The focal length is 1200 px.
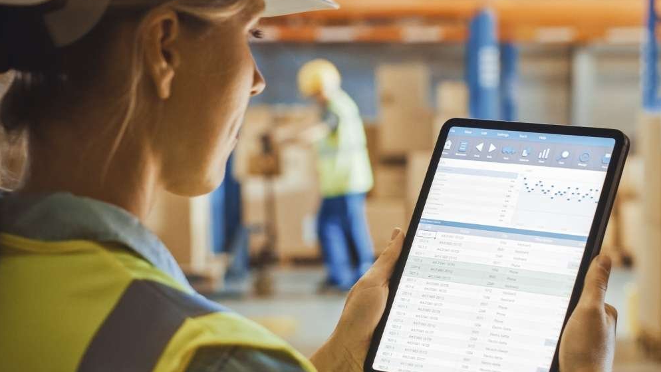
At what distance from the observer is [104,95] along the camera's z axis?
1041 mm

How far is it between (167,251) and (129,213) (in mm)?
53

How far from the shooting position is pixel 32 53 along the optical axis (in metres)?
1.04

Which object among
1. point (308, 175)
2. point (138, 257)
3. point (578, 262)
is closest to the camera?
point (138, 257)

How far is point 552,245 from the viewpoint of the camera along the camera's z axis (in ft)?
4.38

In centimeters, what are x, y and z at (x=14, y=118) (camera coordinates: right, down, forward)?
(-28, -6, 108)

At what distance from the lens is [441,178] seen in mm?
1444

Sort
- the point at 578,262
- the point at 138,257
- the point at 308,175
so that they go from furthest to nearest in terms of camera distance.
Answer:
the point at 308,175 → the point at 578,262 → the point at 138,257

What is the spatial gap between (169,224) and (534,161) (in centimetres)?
833

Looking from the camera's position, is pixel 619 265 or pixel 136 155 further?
pixel 619 265

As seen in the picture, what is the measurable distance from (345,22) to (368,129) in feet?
4.33

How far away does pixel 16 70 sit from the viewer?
3.53ft

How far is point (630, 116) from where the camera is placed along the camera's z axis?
1605 centimetres

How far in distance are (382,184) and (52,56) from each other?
1106 centimetres

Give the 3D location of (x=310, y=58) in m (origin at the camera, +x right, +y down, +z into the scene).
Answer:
(-0.26, -1.73, 16.43)

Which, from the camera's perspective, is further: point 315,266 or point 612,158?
point 315,266

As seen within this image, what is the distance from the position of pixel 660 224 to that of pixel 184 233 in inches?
156

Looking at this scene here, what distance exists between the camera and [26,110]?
42.1 inches

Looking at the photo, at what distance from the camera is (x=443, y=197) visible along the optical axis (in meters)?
1.43

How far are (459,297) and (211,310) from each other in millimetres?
509

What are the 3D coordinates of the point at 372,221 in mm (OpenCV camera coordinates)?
(419, 349, 11841)

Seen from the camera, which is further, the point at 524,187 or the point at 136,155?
the point at 524,187

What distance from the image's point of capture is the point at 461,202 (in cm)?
142
